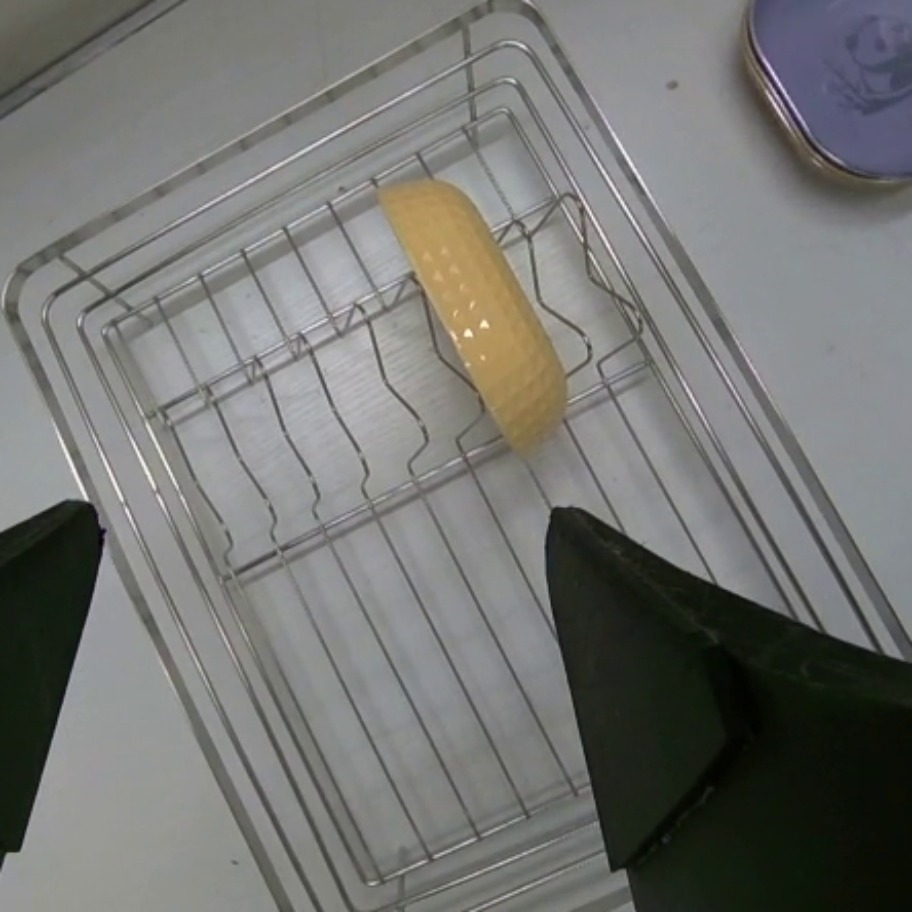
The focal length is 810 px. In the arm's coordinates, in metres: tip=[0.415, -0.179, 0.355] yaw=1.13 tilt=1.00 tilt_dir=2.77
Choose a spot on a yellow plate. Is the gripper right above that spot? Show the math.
Yellow plate: at (473, 290)
Where the gripper would land: (407, 523)
Error right in the picture ~ 0.036 m
Error up in the picture ~ 0.097 m
Picture right, in the arm's axes = (cos(yaw), sin(yaw)) = (cos(1.13), sin(1.13)) = (0.427, 0.904)
Picture up, in the arm's axes = (-sin(yaw), cos(yaw)) = (-0.904, 0.427)
Move = error right * picture right + error up * picture up = 0.036 * (0.427, 0.904) + 0.097 * (-0.904, 0.427) = (-0.072, 0.074) m
Goal = tip + move = (0.415, -0.179) + (-0.072, 0.074) = (0.343, -0.105) m
Length of the move = sqrt((-0.072)**2 + 0.074**2) = 0.103 m
Lined up (within 0.02 m)? 0.103 >= 0.02, so no
